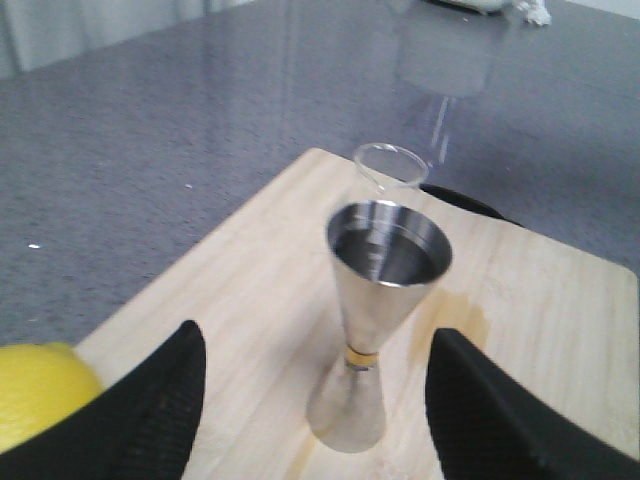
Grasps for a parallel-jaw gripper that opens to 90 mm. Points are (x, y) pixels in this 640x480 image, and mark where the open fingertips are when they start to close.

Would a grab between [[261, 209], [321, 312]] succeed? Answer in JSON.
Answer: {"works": false, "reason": "finger_hits_object"}

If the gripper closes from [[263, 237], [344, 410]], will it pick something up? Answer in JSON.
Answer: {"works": false, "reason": "slips"}

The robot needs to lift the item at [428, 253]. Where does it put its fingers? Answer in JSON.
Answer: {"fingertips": [[292, 264], [462, 316]]}

